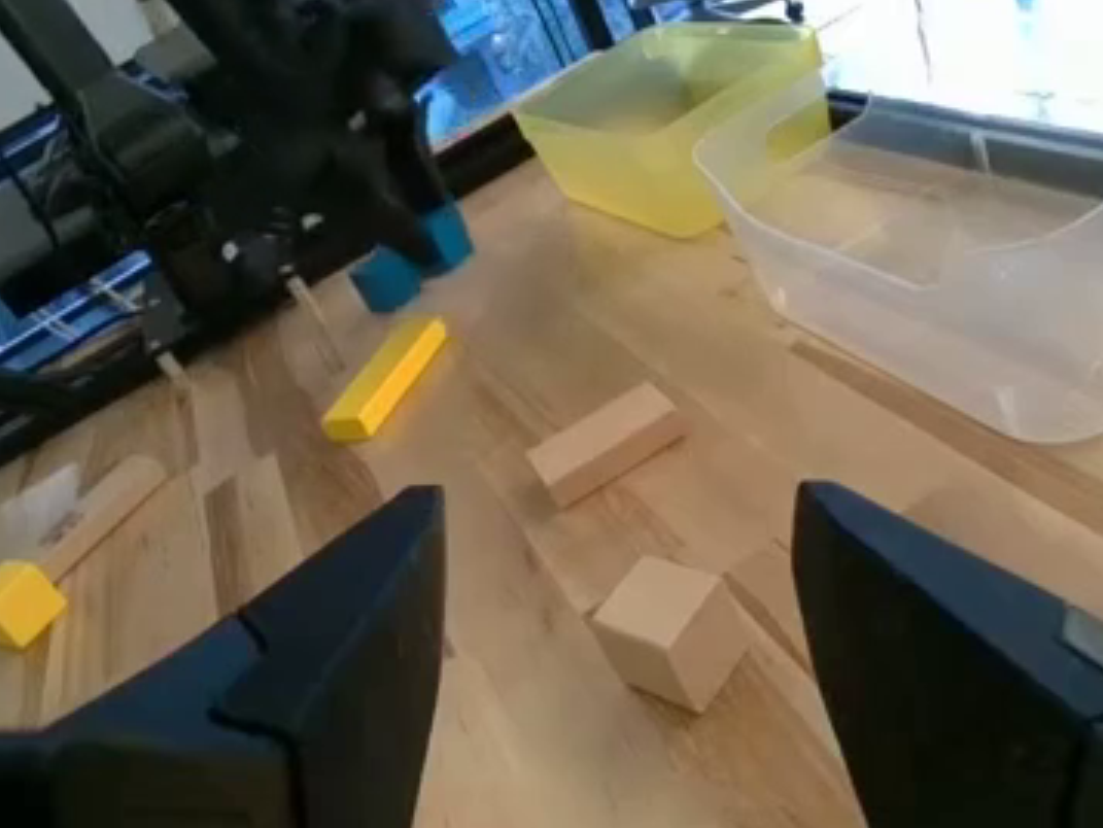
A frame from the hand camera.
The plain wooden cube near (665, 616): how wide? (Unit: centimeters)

4.2 centimetres

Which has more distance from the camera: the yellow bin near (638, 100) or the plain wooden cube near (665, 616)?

the yellow bin

